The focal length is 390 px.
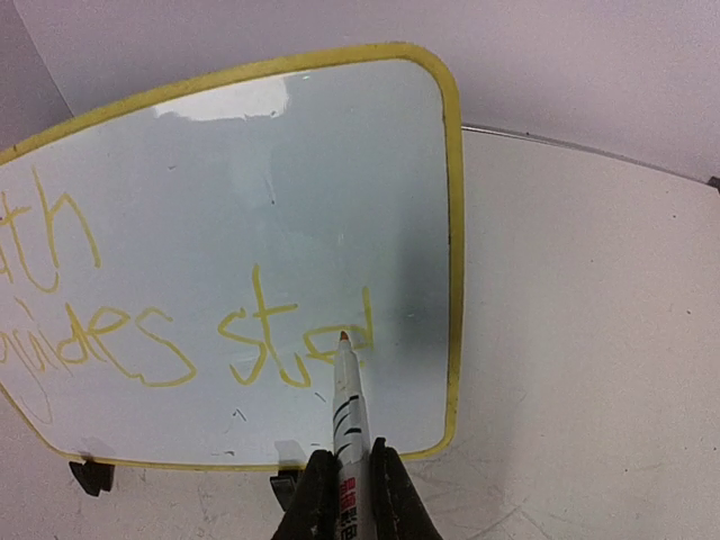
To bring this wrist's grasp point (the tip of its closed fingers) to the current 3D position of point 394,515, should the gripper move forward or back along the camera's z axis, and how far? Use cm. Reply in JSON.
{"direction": "back", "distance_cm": 3.3}

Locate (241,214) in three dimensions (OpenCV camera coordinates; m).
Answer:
(-0.043, -0.022, 0.143)

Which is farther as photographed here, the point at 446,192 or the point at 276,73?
the point at 446,192

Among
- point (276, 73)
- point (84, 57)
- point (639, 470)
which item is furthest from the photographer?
point (84, 57)

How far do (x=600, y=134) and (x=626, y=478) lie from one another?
388 mm

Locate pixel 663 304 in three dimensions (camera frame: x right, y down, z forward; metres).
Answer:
(0.277, 0.030, 0.268)

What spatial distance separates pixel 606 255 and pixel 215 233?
12.85 inches

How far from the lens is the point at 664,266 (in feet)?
0.950

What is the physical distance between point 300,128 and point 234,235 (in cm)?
5.0

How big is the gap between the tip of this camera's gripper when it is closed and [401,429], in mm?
119

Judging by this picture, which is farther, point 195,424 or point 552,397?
point 552,397

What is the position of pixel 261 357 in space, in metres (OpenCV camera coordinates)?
(-0.043, 0.041, 0.178)

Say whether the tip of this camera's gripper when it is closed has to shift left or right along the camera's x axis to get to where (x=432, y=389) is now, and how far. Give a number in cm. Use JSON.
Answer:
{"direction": "right", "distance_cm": 3.9}

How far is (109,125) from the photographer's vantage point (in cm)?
12.3

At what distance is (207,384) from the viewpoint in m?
0.187

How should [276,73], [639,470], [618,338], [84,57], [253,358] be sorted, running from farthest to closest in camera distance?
[84,57]
[618,338]
[639,470]
[253,358]
[276,73]

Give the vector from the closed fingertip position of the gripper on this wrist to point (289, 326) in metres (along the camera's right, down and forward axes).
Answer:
(-0.030, -0.026, 0.076)

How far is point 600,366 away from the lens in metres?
0.249

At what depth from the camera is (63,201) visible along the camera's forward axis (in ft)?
0.459

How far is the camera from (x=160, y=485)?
229 mm

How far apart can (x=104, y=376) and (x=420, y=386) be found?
17.6cm

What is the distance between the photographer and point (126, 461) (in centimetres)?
21.8

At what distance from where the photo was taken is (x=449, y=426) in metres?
0.207

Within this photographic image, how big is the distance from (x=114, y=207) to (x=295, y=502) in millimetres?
137

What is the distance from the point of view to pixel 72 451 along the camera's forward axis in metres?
0.220

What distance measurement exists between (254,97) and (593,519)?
12.07 inches

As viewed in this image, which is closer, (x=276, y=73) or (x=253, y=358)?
(x=276, y=73)
